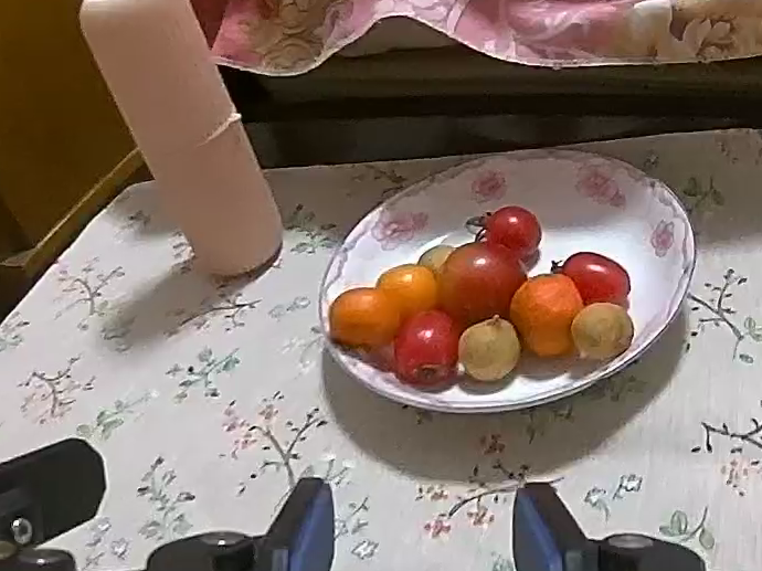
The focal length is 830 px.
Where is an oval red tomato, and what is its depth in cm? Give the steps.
Pixel: (476, 283)
Opposite edges: (457, 322), (498, 246)
Apparent size = √((498 − 457)² + (322 − 246)²) = 86 px
True size ≈ 4.0 cm
Distance from the camera = focal length × true size / apparent size = 830 × 4.0 / 86 = 38.6 cm
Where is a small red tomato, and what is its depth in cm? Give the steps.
Pixel: (599, 277)
Opposite edges: (577, 254), (621, 305)
Apparent size = √((621 − 577)² + (305 − 254)²) = 67 px
True size ≈ 3.1 cm
Distance from the camera = focal length × true size / apparent size = 830 × 3.1 / 67 = 38.4 cm
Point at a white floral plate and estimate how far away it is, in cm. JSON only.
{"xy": [592, 203], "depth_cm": 43.0}
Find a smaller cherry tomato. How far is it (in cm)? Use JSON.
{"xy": [512, 228], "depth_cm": 41.4}
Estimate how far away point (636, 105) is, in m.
0.42
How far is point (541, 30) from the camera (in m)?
0.39
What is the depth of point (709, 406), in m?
0.34
